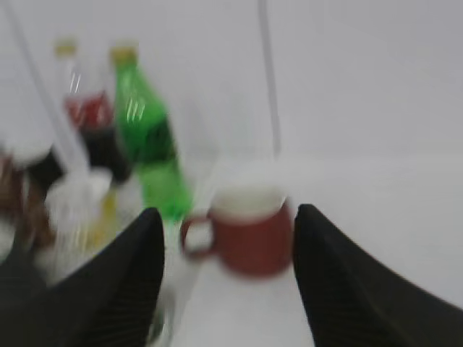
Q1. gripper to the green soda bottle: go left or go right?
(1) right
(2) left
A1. (2) left

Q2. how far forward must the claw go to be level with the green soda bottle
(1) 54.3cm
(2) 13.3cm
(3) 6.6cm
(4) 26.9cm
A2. (4) 26.9cm

